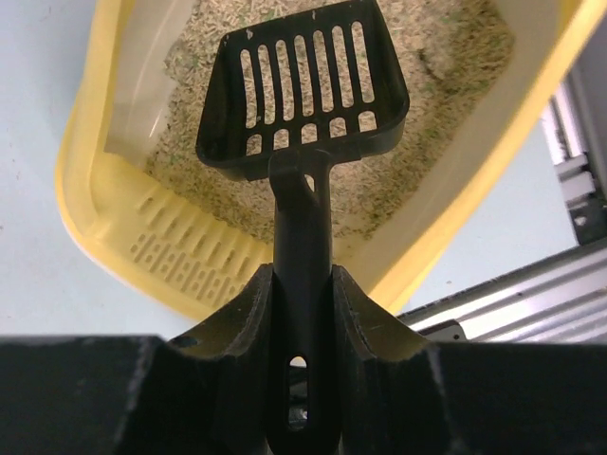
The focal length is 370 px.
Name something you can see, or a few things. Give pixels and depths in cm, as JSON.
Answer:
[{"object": "black slotted scoop", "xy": [305, 90], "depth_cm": 18.9}, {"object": "litter box", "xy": [104, 204], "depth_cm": 26.1}]

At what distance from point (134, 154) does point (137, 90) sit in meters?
0.058

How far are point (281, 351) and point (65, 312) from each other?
368 millimetres

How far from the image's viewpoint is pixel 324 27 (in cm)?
18.9

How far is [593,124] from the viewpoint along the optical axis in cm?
34.6

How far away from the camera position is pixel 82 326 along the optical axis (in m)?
0.387

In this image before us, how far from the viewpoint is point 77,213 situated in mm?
262

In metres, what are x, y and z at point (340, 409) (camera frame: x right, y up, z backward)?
(0.009, -0.051, -0.104)

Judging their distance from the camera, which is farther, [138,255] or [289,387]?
[138,255]

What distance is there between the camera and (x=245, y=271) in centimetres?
27.8

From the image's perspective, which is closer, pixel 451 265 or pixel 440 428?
pixel 440 428

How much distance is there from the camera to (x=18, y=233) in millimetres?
364

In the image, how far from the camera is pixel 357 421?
7.3cm

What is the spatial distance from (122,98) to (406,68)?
252mm

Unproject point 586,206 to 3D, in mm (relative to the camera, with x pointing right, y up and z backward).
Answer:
(279, 24, -366)

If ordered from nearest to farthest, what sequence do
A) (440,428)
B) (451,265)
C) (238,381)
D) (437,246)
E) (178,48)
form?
(440,428) → (238,381) → (437,246) → (178,48) → (451,265)

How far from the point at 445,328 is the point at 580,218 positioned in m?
0.174

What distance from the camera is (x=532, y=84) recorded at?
8.13 inches
